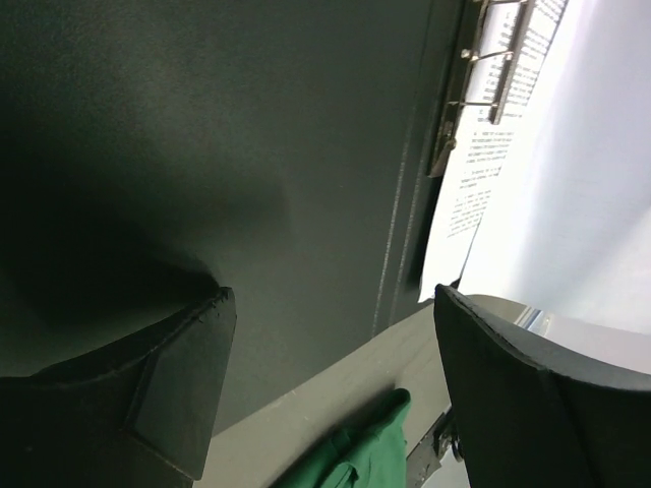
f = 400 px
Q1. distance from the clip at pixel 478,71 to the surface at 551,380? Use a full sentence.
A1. The distance separating the clip at pixel 478,71 and the surface at 551,380 is roughly 7.3 inches.

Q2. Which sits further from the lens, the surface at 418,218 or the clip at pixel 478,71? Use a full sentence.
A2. Seen from the camera, of the clip at pixel 478,71 and the surface at 418,218 the further one is the surface at 418,218.

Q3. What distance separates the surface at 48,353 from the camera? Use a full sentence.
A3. The surface at 48,353 appears at a camera distance of 4.6 inches.

